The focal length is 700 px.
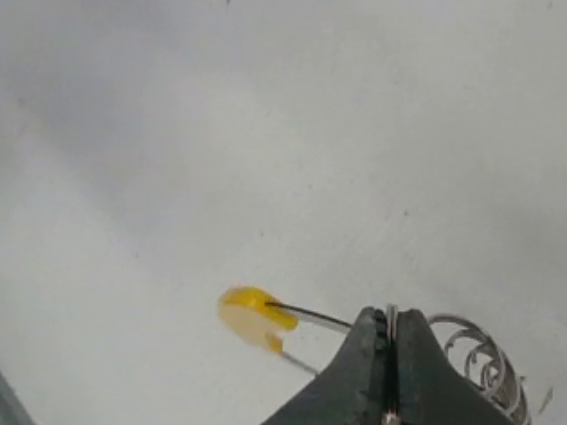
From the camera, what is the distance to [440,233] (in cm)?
38.0

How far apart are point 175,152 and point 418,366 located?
37.5 cm

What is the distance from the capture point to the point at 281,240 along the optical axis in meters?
0.418

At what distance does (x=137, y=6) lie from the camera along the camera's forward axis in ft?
1.664

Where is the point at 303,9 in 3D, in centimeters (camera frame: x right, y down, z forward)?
(1.4, -12.8, 45.2)

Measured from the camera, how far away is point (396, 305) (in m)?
0.380

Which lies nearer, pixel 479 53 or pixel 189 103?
pixel 479 53

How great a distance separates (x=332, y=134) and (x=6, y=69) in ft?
0.852

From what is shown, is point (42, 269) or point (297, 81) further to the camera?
point (42, 269)

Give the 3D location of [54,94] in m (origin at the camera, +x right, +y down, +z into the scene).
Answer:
(-0.154, -0.081, 0.517)

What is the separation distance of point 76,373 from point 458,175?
0.263 metres

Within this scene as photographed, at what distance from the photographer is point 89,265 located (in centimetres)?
46.9

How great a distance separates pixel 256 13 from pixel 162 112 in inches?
3.48

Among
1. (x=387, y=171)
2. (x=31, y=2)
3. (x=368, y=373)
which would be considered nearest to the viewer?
(x=368, y=373)

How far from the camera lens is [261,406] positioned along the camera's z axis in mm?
397

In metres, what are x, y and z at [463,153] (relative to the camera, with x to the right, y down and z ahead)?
(0.101, -0.033, 0.385)

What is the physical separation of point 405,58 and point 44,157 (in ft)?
0.838

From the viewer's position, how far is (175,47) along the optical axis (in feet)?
1.592

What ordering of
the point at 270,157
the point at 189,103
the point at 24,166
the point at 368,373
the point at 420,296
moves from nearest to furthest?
the point at 368,373 < the point at 420,296 < the point at 270,157 < the point at 189,103 < the point at 24,166

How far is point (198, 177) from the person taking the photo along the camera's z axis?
45.2cm

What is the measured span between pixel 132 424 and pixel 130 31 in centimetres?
26.0

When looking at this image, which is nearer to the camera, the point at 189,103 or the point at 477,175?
the point at 477,175

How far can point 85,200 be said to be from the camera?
0.483 m
